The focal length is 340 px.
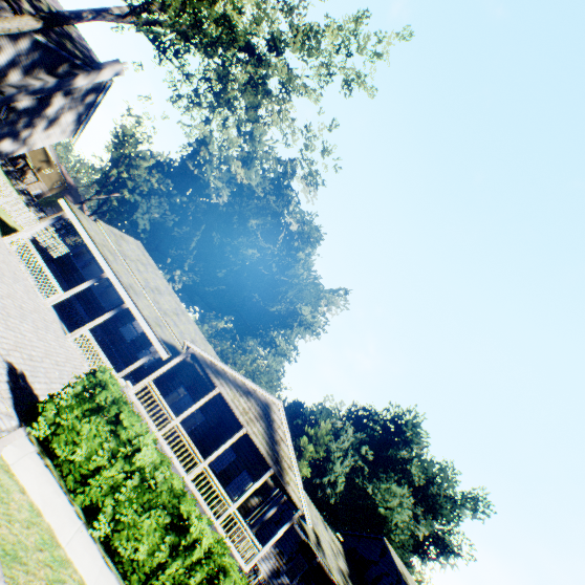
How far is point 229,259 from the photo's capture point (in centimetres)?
5081

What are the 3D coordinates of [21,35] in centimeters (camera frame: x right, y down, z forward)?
(-1664, -1582, 1985)

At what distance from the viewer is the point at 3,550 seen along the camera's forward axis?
4475 mm

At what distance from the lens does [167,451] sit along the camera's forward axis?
16455 mm

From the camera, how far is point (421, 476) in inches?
1820

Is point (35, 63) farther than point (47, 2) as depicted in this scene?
No

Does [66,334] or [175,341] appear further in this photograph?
[175,341]

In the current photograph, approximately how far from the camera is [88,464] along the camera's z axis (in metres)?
7.14

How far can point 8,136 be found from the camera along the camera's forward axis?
993 inches

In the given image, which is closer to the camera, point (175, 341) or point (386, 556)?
point (175, 341)

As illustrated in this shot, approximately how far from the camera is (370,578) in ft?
95.3

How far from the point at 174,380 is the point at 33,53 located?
75.6ft

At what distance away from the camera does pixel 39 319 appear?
13.9 m

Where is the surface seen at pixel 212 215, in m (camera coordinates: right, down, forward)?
(-12.76, -12.33, 52.63)

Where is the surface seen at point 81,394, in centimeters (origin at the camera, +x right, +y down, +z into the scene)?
(-462, 221, 743)

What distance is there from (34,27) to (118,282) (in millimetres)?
11506

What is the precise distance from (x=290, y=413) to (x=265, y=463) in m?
37.2

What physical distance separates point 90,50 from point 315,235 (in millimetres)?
35481

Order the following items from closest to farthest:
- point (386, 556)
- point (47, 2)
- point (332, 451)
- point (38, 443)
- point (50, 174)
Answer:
1. point (38, 443)
2. point (47, 2)
3. point (386, 556)
4. point (332, 451)
5. point (50, 174)

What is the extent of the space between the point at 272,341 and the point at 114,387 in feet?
143

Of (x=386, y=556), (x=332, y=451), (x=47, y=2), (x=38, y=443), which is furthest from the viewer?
(x=332, y=451)

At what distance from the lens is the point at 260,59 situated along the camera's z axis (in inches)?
675

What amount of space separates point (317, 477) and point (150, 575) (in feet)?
139
